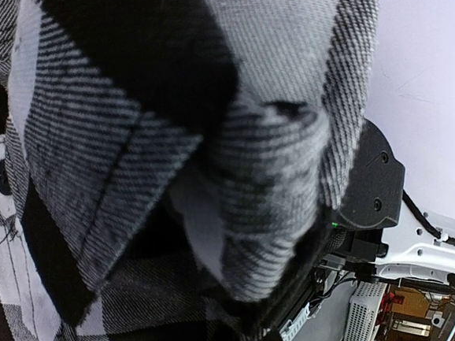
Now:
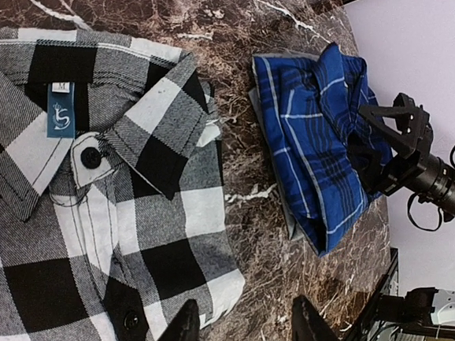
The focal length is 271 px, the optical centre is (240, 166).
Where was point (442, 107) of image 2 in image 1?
[409, 49]
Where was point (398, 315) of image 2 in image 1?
[355, 265]
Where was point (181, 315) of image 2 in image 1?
on the gripper
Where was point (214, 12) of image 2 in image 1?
out of view
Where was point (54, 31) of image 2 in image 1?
out of view
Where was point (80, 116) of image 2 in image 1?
out of view
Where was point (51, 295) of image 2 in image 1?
on the gripper
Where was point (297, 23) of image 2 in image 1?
out of view
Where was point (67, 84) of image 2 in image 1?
out of view
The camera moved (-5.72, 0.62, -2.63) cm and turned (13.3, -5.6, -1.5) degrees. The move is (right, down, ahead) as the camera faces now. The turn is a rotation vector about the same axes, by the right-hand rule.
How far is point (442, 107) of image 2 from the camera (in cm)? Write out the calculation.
Match in image 1: (409, 49)
Lens distortion: too large to triangulate
Depth ~ 51.9 cm
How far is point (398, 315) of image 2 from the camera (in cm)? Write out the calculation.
Match in image 1: (355, 265)
Lens distortion: too large to triangulate
Depth ~ 45.1 cm
